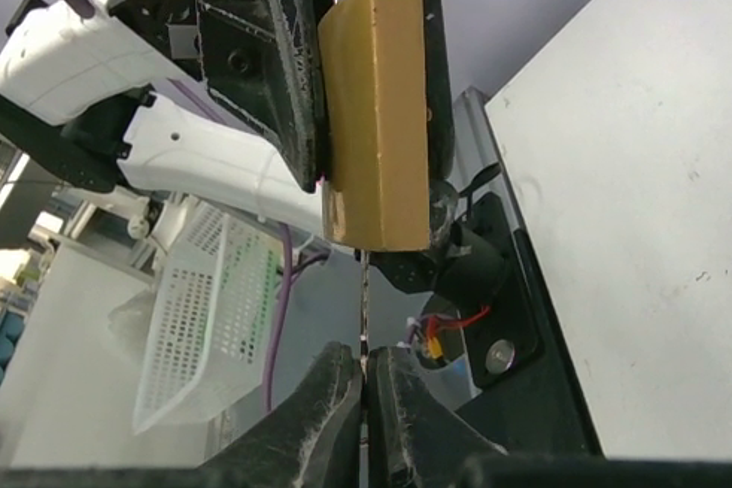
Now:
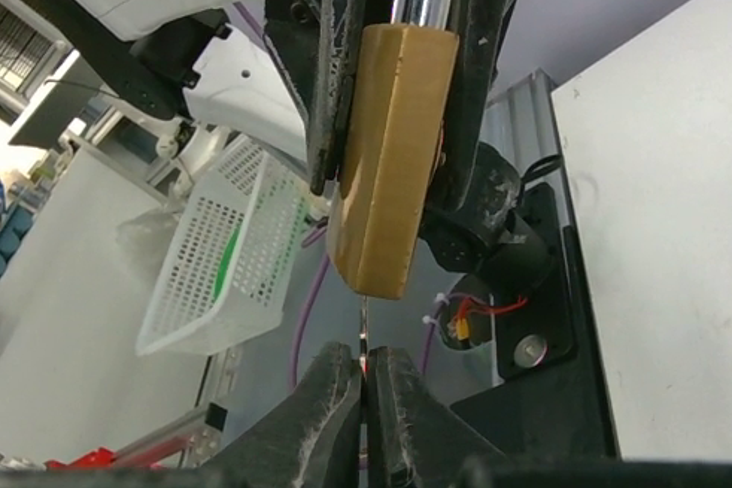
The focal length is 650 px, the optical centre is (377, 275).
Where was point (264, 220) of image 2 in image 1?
[235, 279]
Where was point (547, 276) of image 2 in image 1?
[505, 281]
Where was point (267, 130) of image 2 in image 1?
[213, 188]
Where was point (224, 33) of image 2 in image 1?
[149, 101]
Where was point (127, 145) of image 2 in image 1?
[107, 234]
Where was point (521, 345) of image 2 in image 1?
[490, 352]
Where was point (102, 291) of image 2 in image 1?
[103, 381]
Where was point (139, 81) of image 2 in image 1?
[74, 161]
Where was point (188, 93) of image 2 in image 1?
[123, 164]
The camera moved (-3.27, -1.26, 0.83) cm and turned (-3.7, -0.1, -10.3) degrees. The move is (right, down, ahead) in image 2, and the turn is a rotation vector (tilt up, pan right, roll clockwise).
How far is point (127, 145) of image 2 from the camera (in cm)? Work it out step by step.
Same point in image 1: (107, 234)
Lens distortion: small
Corrected for the turn = (107, 234) rotated by (3.7, 0.1, 10.3) degrees = (122, 144)
Shift in x = 122 − 127 = -5 px, too small to triangulate
Depth ≈ 304.0 cm
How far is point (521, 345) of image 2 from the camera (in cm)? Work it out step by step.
Same point in image 1: (490, 352)
Lens distortion: small
Corrected for the turn = (490, 352) rotated by (3.7, 0.1, 10.3) degrees = (479, 329)
Shift in x = 479 − 521 = -42 px
Pixels from centre = 479 − 377 = 102 px
Depth = (focal length × move right − pixels from centre × move ahead) ÷ shift = (650 × (-3.27) − 102 × 0.83) ÷ (-42) = (-2125.5 − 84.66) ÷ (-42) = -2210.16 ÷ (-42) = 52.6 cm
